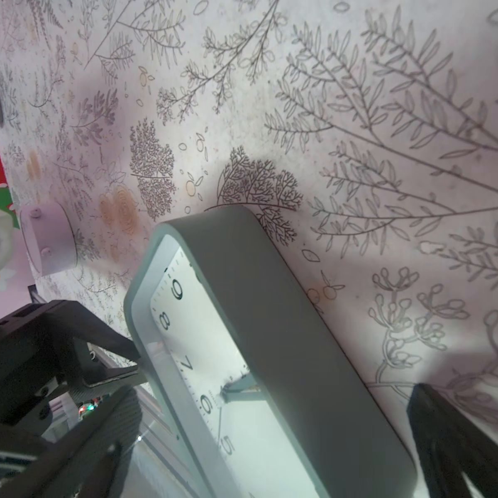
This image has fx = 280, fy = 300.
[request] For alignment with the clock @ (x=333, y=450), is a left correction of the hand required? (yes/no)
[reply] no
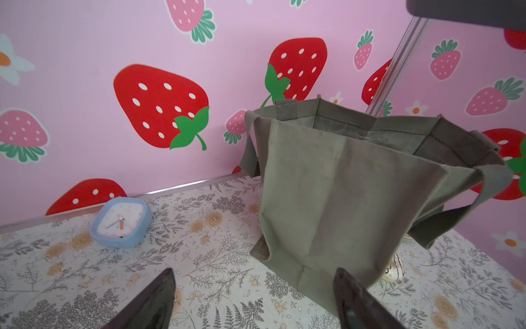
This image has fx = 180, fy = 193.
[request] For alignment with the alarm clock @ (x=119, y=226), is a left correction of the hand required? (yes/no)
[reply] yes
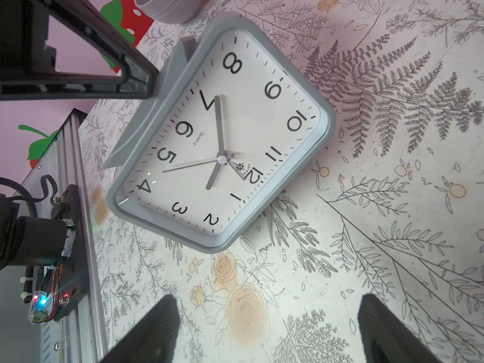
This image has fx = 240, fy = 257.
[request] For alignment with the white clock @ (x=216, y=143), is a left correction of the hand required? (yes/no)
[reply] yes
